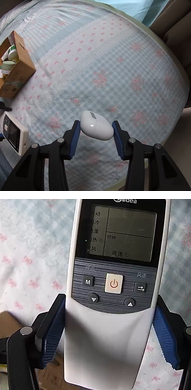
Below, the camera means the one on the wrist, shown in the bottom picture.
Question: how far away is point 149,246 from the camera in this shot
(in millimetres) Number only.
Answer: 97

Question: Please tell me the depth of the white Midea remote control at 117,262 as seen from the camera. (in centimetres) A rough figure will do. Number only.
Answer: 10

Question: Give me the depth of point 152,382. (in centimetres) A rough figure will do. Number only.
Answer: 29

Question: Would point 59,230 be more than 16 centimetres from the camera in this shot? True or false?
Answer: true

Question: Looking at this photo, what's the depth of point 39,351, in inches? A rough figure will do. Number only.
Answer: 3

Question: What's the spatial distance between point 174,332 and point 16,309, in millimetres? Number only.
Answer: 255

